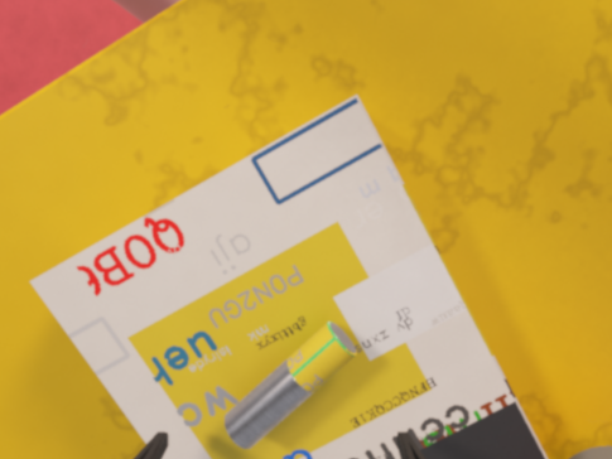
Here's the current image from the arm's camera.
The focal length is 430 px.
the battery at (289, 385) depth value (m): 0.143
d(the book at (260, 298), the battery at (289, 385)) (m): 0.030
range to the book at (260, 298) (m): 0.152
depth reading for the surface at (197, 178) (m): 0.174
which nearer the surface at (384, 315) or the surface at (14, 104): surface at (384, 315)
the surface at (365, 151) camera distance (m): 0.142
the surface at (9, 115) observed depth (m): 0.170
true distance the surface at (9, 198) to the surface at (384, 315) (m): 0.154
